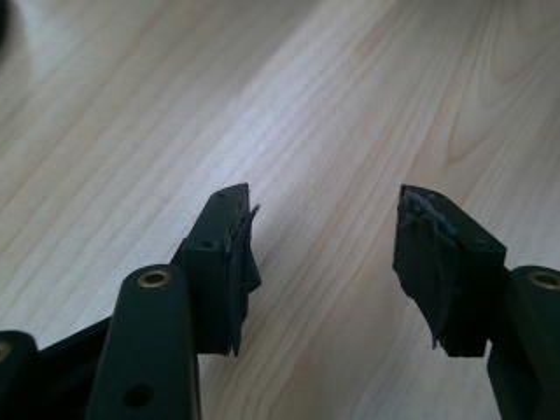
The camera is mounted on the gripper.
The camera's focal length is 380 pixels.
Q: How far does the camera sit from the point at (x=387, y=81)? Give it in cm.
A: Depth: 15.0 centimetres.
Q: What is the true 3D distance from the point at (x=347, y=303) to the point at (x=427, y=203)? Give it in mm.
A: Approximately 50 millimetres.
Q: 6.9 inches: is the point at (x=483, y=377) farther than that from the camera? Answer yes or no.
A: No.
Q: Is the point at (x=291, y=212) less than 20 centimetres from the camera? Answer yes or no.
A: Yes.
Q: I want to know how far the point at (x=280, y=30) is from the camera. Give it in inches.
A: Its depth is about 6.0 inches.
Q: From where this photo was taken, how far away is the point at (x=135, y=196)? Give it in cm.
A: It's 12.9 centimetres away.
